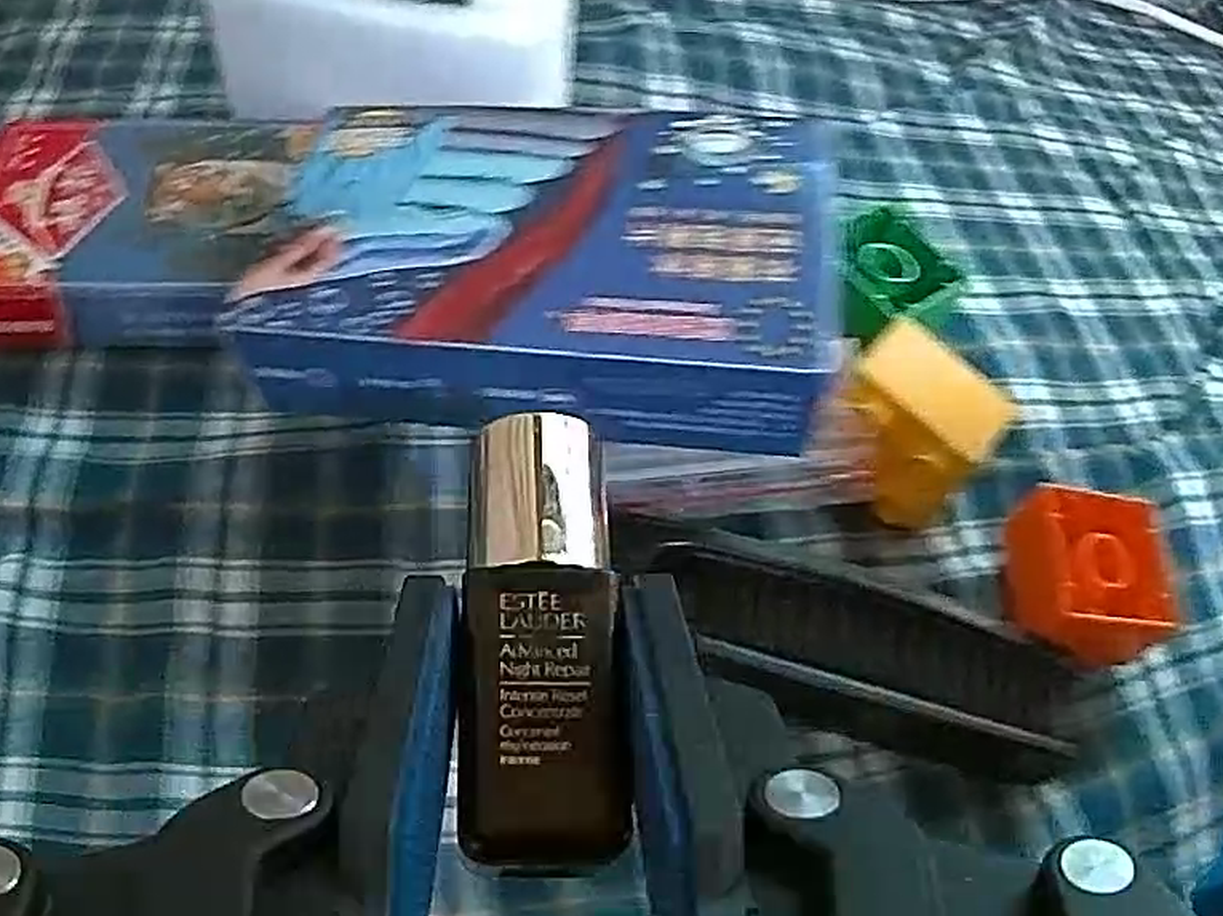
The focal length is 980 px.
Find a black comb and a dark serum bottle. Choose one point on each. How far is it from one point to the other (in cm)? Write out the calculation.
Black comb: pixel (894, 665), depth ≈ 15.9 cm
Dark serum bottle: pixel (547, 737), depth ≈ 10.5 cm
Difference across the image ≈ 6.4 cm
Depth difference = 15.9 - 10.5 = 5.4 cm
Total distance = sqrt(difference across the image^2 + depth difference^2) = sqrt(6.4^2 + 5.4^2) = 8.4 cm
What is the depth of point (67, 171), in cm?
20.5
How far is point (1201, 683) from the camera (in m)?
0.172
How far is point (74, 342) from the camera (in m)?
0.194
